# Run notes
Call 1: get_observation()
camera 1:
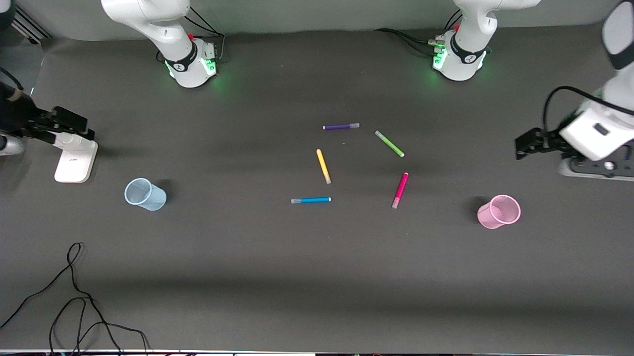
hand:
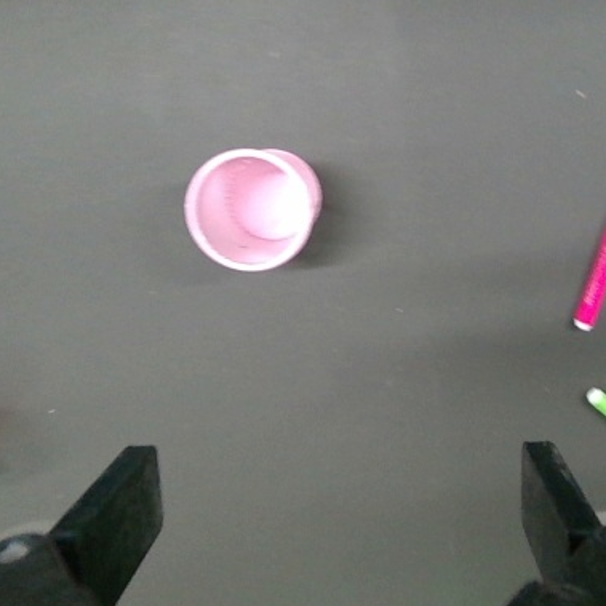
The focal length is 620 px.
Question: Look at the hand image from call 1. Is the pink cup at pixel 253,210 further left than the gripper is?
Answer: yep

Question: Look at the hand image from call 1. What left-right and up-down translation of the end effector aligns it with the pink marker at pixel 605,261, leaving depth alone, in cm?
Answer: 20.8 cm to the right and 1.8 cm up

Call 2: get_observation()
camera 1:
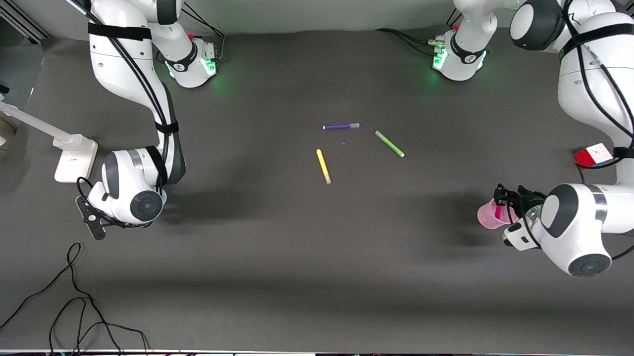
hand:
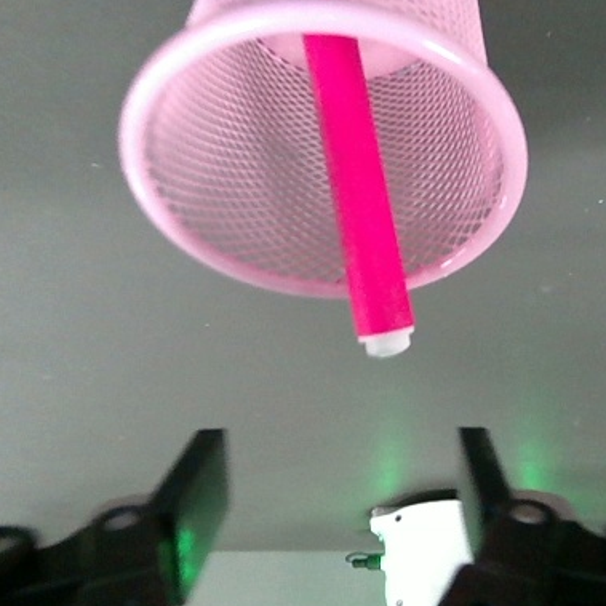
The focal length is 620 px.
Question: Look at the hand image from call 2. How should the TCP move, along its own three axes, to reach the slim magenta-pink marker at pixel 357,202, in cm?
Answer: 0.4 cm to the right, 7.5 cm up and 0.3 cm back

